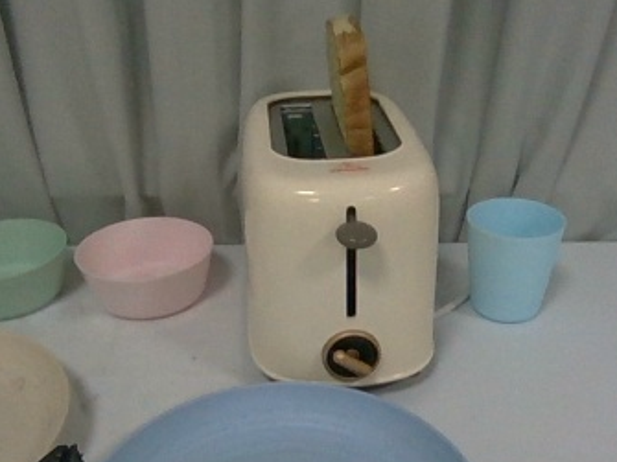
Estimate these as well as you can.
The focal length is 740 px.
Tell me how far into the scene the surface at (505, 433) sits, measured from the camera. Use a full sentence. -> The distance from the camera to the surface at (505, 433) comes out to 48.5 cm.
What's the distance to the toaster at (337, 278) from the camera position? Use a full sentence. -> The distance from the camera to the toaster at (337, 278) comes out to 47.2 cm.
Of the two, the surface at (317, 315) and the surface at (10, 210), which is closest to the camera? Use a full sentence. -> For the surface at (317, 315) versus the surface at (10, 210), closer to the camera is the surface at (317, 315).
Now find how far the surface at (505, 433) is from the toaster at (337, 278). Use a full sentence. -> The distance of the toaster at (337, 278) from the surface at (505, 433) is about 15.5 cm.
